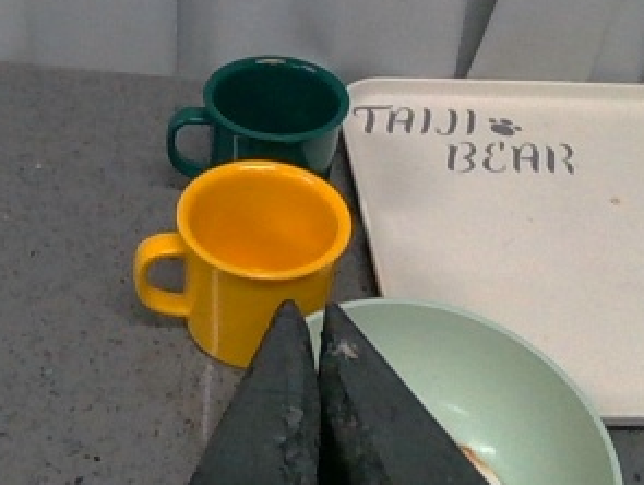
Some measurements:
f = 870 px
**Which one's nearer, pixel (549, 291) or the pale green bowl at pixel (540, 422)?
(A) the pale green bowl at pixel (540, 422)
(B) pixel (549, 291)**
(A) the pale green bowl at pixel (540, 422)

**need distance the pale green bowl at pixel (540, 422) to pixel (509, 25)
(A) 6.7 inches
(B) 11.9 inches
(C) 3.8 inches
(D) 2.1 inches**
(B) 11.9 inches

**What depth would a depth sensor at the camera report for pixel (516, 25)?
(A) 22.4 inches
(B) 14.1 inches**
(A) 22.4 inches

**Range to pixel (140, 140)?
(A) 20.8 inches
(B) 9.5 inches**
(A) 20.8 inches

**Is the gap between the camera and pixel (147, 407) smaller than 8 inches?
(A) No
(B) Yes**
(A) No

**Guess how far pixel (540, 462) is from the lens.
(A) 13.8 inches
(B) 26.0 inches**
(A) 13.8 inches

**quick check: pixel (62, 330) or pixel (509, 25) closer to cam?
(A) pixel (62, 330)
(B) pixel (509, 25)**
(A) pixel (62, 330)

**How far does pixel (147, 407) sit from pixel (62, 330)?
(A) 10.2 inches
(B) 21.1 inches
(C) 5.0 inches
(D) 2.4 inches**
(D) 2.4 inches

